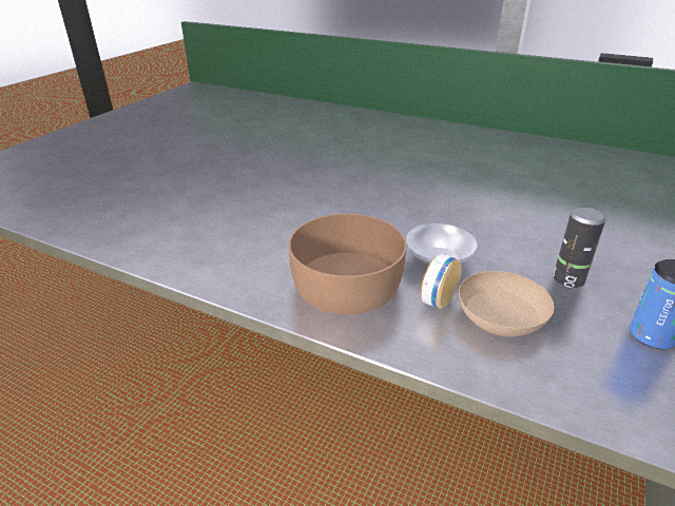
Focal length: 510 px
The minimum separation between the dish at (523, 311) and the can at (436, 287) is 0.8 cm.
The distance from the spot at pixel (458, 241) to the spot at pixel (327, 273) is 26.2 cm.
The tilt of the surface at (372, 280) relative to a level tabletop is 90°.
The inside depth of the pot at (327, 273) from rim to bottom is 7.8 cm.
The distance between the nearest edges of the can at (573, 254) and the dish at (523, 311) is 6.8 cm.
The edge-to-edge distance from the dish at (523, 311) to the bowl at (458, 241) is 4.0 cm.
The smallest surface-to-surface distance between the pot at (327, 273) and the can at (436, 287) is 4.1 cm.
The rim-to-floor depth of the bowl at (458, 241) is 3.6 cm.
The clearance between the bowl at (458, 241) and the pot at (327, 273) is 2.6 cm.
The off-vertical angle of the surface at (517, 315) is 90°.
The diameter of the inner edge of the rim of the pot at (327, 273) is 19.0 cm.
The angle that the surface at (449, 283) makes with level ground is 89°.
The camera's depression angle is 33°.
